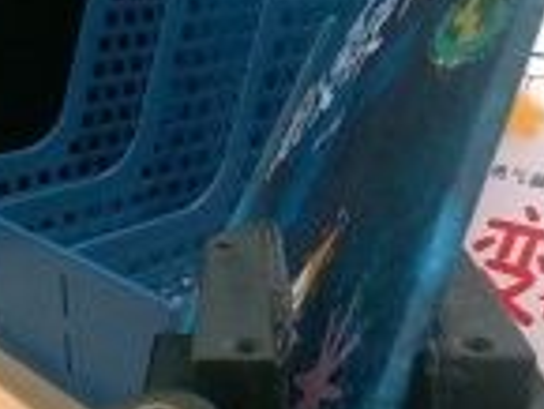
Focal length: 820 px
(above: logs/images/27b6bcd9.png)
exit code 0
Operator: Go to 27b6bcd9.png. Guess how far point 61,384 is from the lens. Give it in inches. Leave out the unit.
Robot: 17.8
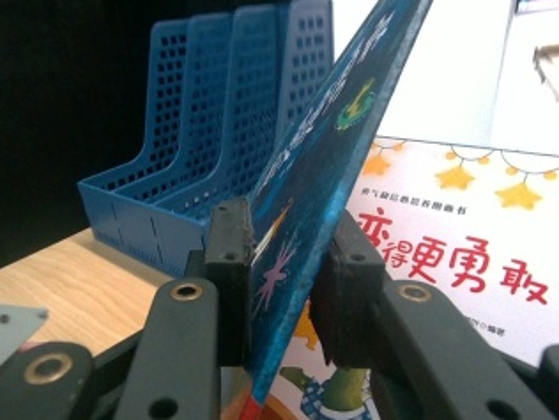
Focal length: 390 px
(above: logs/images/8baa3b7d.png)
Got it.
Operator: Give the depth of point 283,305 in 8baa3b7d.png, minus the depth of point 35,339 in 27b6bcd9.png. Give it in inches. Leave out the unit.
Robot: -15.1
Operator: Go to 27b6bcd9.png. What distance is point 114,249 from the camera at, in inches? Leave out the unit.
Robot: 17.6
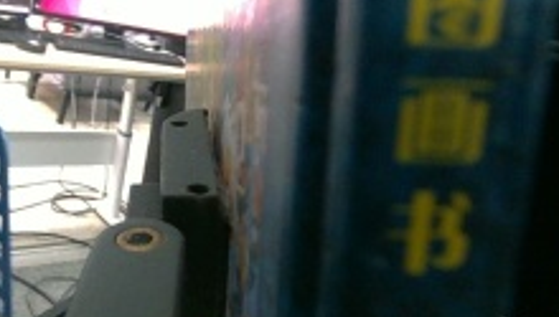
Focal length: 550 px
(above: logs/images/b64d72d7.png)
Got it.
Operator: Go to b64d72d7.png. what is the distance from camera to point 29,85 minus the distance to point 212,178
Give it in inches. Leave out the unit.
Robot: 143.2
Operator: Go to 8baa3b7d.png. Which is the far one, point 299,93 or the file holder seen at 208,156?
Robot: file holder seen at 208,156
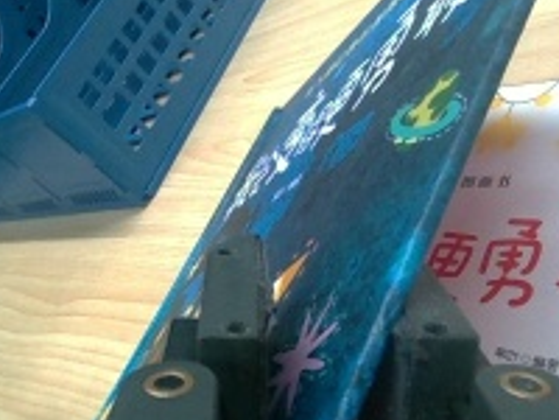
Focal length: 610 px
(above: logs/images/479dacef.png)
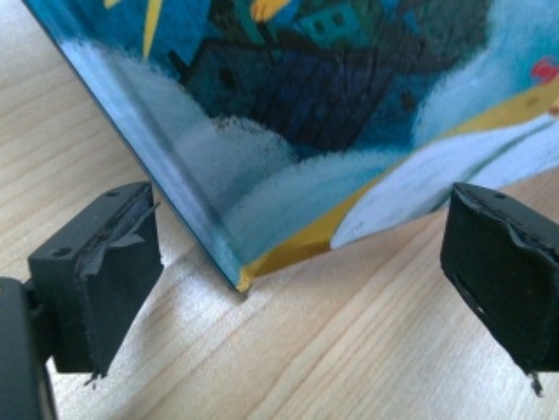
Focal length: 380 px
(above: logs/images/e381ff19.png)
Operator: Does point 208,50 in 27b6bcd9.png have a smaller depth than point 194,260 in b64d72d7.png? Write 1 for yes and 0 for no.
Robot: 0
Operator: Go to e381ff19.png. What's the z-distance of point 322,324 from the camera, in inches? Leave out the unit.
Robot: 4.6
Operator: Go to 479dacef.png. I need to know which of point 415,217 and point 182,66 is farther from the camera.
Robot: point 182,66
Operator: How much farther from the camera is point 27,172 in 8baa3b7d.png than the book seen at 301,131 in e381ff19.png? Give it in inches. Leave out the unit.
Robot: 38.7
